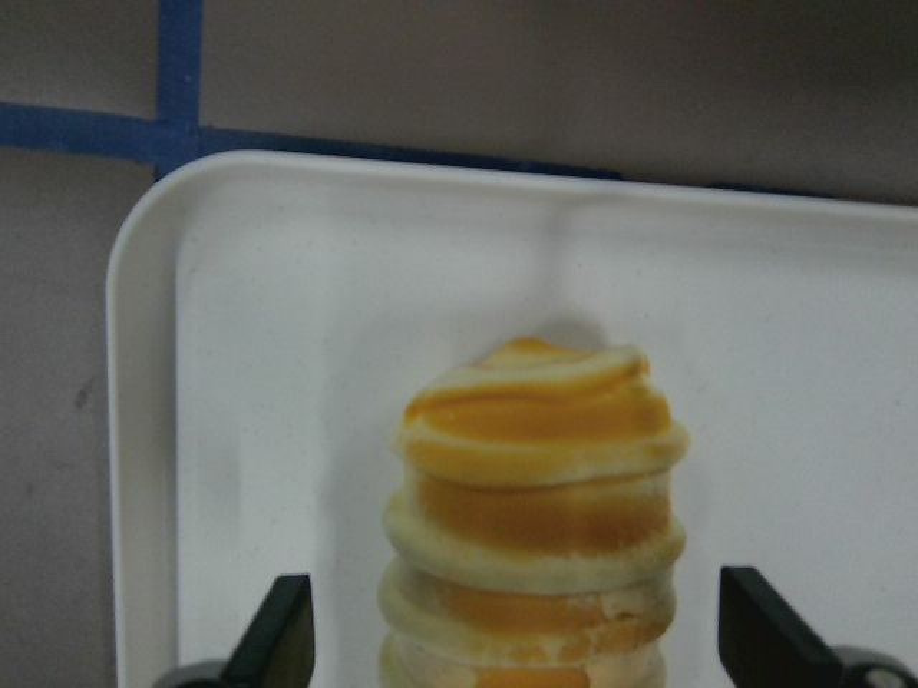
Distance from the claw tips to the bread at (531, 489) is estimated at 0.042 m.
